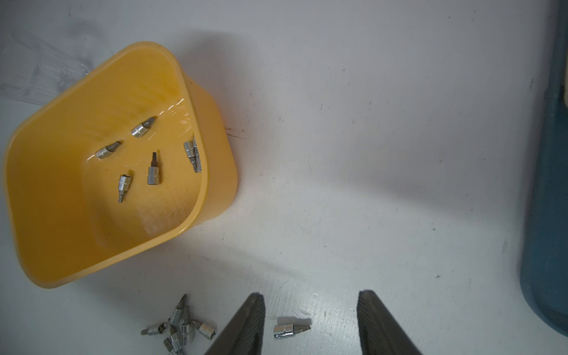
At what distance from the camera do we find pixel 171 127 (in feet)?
0.781

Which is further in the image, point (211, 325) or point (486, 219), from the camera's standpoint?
point (211, 325)

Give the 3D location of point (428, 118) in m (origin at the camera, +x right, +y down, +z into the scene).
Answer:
(0.124, -0.054, 0.179)

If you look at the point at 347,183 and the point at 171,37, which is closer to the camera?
the point at 347,183

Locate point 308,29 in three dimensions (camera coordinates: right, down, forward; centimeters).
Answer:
(1.9, -14.9, 20.7)

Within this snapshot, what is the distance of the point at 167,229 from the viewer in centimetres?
23.7

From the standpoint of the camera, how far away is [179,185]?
0.763 feet

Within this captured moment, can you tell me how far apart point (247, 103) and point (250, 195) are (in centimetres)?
9.5

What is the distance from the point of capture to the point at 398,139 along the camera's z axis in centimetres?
18.4

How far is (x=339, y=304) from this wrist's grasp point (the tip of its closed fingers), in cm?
12.1

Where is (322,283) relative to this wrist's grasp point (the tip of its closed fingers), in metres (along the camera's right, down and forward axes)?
(0.027, 0.042, 0.101)

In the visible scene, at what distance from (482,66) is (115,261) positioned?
349 millimetres

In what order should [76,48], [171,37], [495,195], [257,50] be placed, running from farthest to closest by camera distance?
[76,48], [171,37], [257,50], [495,195]

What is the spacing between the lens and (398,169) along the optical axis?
184 mm

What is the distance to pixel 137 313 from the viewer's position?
245mm

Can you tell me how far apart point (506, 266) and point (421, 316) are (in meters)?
0.078

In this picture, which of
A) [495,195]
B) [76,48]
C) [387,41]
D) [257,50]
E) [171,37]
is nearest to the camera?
[495,195]

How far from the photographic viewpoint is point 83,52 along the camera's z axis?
276mm

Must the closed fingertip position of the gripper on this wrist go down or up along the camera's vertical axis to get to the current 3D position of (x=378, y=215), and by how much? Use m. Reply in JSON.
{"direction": "up", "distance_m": 0.022}

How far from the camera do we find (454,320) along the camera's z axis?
6.67 inches

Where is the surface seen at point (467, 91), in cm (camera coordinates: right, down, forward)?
(15.3, -7.3, 17.2)

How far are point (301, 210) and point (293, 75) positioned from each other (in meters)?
0.132

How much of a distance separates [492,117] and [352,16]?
15.3 cm

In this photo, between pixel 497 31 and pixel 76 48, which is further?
pixel 76 48

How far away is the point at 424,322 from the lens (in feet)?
0.573

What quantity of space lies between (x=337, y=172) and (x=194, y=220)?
133 mm

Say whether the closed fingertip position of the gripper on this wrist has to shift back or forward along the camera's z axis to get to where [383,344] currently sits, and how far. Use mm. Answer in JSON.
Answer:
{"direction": "back", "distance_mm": 32}
